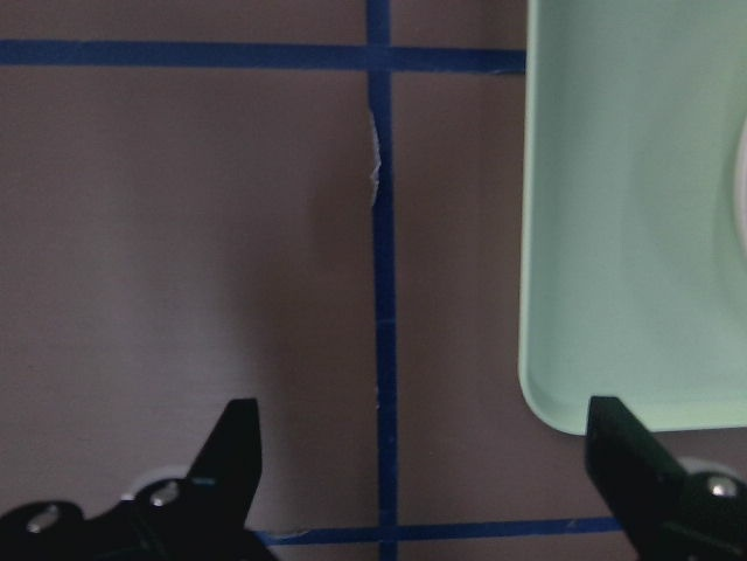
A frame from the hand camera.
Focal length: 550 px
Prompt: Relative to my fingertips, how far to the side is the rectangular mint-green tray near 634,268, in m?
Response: Should be 0.10 m to the right.

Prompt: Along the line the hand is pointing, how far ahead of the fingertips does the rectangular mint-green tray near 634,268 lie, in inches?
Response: Still 4 in.

